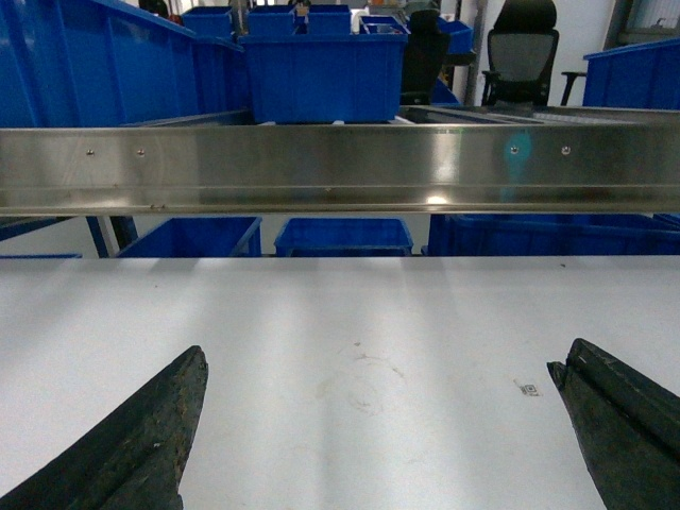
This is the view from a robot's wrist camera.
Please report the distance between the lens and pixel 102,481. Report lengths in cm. 6.3 cm
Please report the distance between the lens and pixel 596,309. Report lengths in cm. 47.5 cm
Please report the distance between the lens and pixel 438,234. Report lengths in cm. 101.6 cm
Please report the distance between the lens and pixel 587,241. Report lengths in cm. 84.5 cm
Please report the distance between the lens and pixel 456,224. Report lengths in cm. 86.4 cm
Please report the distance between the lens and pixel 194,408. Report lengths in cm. 9.2 cm
